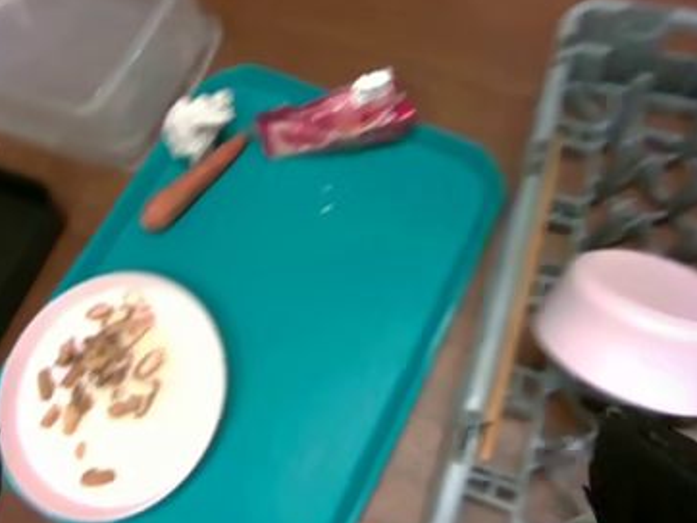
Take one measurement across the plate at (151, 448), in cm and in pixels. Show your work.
Actual size: about 18.8 cm
Edges: (111, 273), (111, 520)
Apparent size = 520 - 273 = 247 px
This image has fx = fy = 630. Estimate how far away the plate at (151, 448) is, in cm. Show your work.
Distance from the camera = focal length * actual size / apparent size = 630 * 18.8 / 247 = 48.0 cm
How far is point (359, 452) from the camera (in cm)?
44.3
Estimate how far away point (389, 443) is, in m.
0.431
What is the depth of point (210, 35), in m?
0.639
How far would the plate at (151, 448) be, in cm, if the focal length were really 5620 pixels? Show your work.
Distance from the camera = focal length * actual size / apparent size = 5620 * 18.8 / 247 = 427.8 cm
